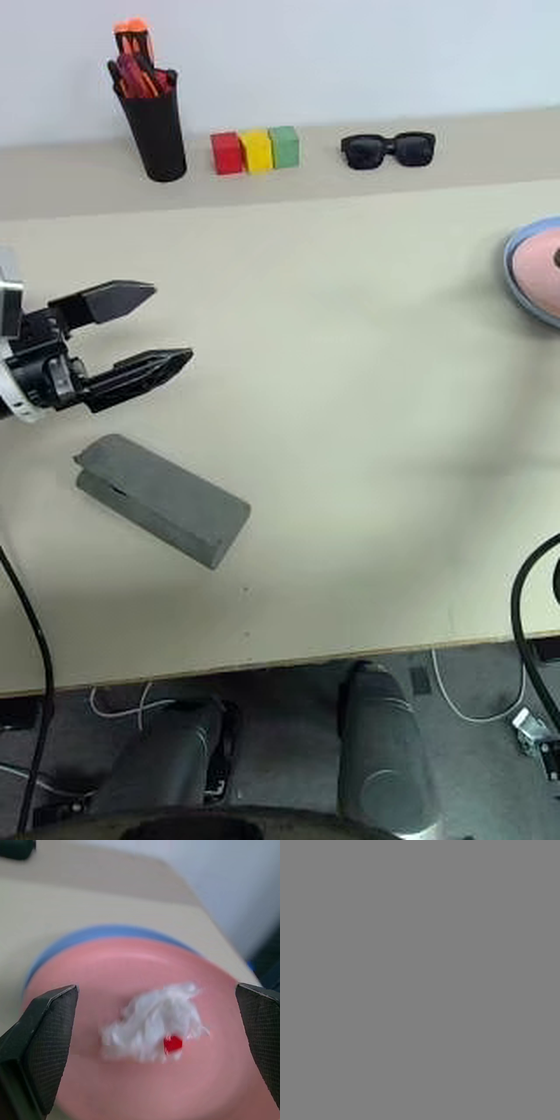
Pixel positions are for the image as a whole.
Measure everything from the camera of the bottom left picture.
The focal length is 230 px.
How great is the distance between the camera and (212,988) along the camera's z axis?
0.761 feet

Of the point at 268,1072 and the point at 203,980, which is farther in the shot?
the point at 203,980

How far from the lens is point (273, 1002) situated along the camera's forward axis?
76 millimetres

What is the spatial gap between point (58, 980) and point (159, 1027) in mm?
91

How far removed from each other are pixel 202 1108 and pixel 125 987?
0.12 meters

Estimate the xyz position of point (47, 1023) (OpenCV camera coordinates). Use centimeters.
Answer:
(-2.8, 1.3, 6.8)

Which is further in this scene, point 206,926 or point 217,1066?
point 206,926

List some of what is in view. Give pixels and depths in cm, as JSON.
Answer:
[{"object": "stacked salmon-pink plastic plate", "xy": [123, 968], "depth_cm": 23.3}]

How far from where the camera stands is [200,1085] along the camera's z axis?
6.50 inches

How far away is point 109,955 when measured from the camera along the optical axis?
231 mm

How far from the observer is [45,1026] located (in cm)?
6.6

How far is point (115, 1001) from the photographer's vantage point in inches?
7.85

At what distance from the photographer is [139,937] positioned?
0.923 ft

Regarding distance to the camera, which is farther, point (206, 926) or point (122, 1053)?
point (206, 926)

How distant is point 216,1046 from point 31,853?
17.29 inches

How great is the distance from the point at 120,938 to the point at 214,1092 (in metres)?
0.16

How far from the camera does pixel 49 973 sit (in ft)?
0.60

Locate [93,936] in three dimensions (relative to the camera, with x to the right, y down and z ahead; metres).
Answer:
(-0.051, -0.048, 0.251)
